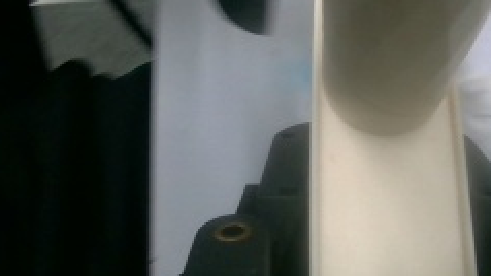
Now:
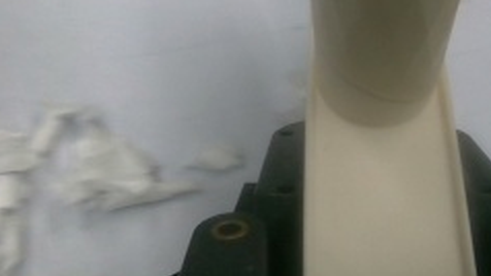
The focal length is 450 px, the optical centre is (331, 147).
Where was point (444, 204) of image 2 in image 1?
moved
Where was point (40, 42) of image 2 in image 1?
out of view
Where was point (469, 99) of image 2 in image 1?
out of view
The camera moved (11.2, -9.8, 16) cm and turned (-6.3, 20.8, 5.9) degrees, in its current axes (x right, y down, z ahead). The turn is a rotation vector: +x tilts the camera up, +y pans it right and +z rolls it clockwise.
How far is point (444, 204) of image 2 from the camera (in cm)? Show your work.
Match in image 1: it moved, so can't triangulate
Depth ≈ 8.0 cm
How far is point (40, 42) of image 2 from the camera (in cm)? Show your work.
Match in image 1: out of view, so can't triangulate
Depth ≈ 14.8 cm
